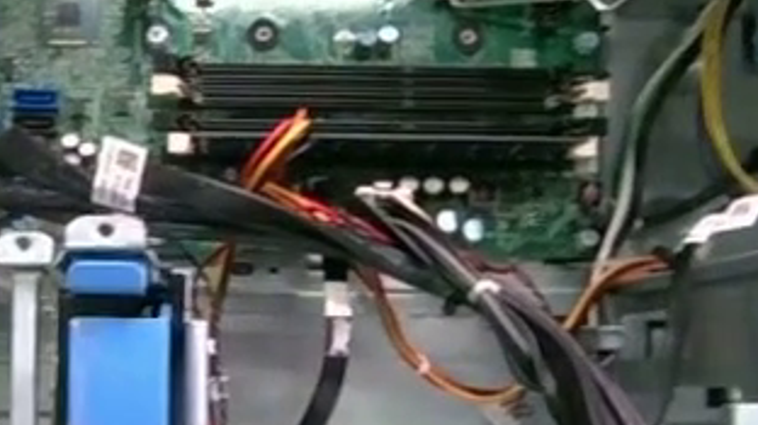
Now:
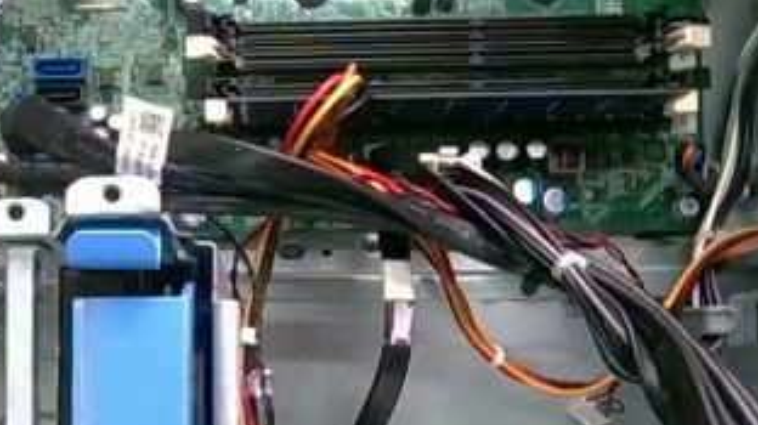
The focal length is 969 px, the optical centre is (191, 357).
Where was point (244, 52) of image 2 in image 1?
[203, 89]
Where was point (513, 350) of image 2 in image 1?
[436, 361]
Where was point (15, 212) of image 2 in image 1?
[23, 243]
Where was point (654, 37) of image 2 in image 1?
[561, 89]
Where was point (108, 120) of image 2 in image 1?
[79, 147]
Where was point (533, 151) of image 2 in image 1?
[456, 186]
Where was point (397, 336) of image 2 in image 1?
[336, 348]
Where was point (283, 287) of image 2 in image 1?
[236, 301]
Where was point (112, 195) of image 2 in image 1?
[105, 231]
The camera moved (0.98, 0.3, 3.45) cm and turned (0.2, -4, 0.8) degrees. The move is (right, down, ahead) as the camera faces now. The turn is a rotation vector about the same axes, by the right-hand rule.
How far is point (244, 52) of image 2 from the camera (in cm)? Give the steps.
In image 1: (203, 89)
Lens distortion: small
Without the rotation = (203, 89) rotated by (-0.2, 4, -0.8) degrees = (267, 91)
Shift in y = 91 - 52 = 39 px
Pixels from centre = 91 - 357 = -266 px
Depth = (focal length × move down - pixels from centre × move ahead) / shift = (969 × 0.3 - (-266) × 3.45) / 39 = (290.7 - (-917.7)) / 39 = 1208.4 / 39 = 31.0 cm
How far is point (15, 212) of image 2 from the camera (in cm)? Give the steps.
In image 1: (23, 243)
Lens distortion: small
Without the rotation = (23, 243) rotated by (-0.2, 4, -0.8) degrees = (90, 249)
Shift in x = 90 - 15 = 75 px
Pixels from centre = 90 - 191 = -101 px
Depth = (focal length × move right - pixels from centre × move ahead) / shift = (969 × 0.98 - (-101) × 3.45) / 75 = (949.62 - (-348.45)) / 75 = 1298.07 / 75 = 17.3 cm
